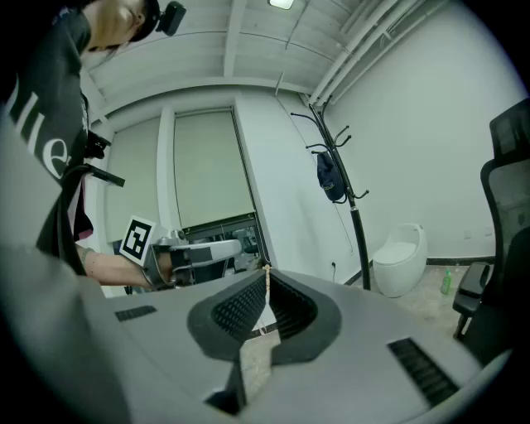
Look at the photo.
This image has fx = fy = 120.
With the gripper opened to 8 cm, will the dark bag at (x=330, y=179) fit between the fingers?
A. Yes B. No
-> B
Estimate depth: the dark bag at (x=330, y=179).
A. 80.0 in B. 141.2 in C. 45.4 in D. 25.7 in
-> D
